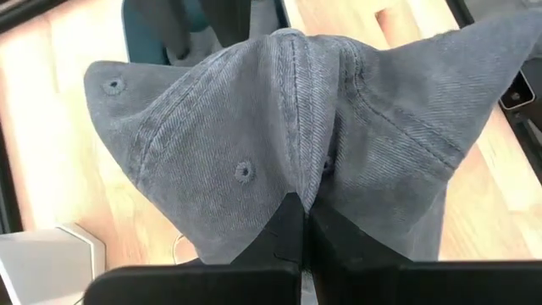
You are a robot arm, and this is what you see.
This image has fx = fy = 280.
Question: Is distance camera to the eyelet seen at (244, 172) smaller than 27 centimeters?
Answer: Yes.

Question: Give me the direct distance from the spot at (310, 58) to the eyelet seen at (244, 172). No need to be exact.
Answer: Around 5 centimeters.

Question: How far from the camera would you say the spot at (310, 58) is? No need to be exact.
Answer: Around 10 centimeters.

Question: Give me the range from the camera to the spot at (472, 53). No need to be exact.
Answer: Around 10 centimeters.

